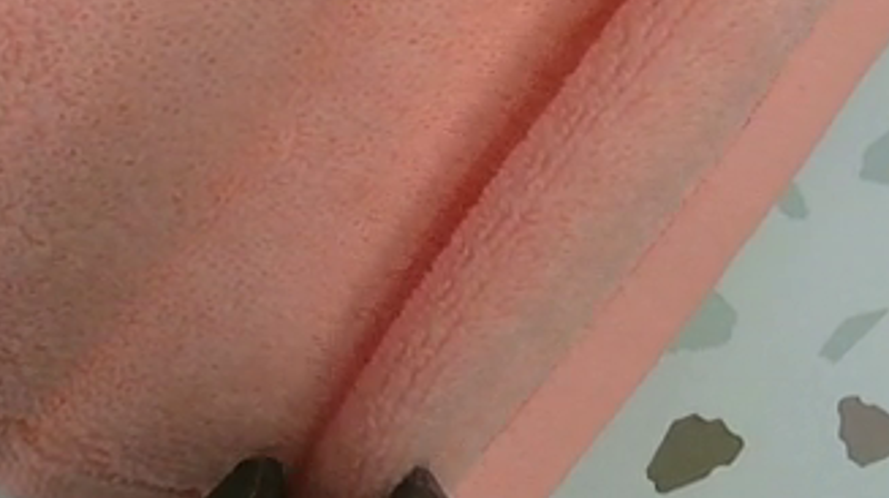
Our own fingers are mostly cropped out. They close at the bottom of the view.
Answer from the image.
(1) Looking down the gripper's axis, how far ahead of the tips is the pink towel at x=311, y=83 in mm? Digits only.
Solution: 37
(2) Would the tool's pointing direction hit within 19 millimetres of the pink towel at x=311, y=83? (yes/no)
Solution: no
